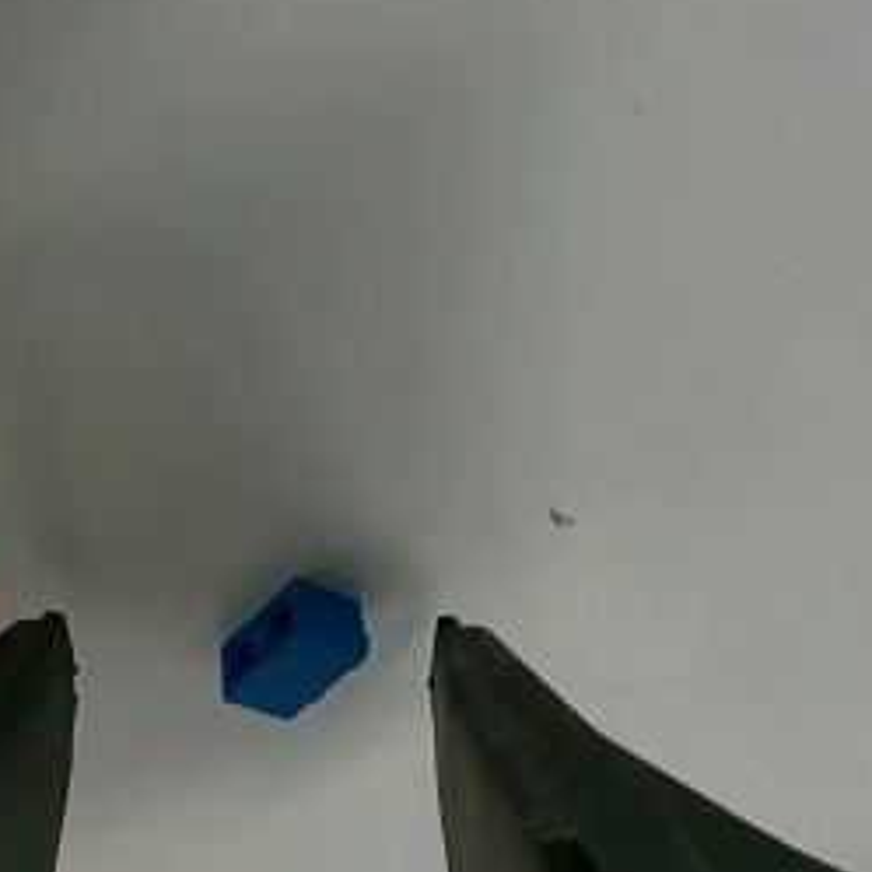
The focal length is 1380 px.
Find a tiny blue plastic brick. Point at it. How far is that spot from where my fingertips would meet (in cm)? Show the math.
Where the fingertips would meet: at (248, 653), depth ≈ 14.9 cm
Tiny blue plastic brick: at (302, 639), depth ≈ 15.4 cm
Ahead = object depth - fingertip depth = 15.4 - 14.9 = 0.5 cm
Right of the fingertips ≈ 0.6 cm
Down from the fingertips ≈ -0.1 cm
Total distance = sqrt(ahead^2 + right^2 + down^2) = sqrt(0.5^2 + 0.6^2 + (-0.1)^2) = 0.8 cm
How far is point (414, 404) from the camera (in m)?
0.136
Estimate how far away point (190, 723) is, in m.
0.177
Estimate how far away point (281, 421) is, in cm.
13.6
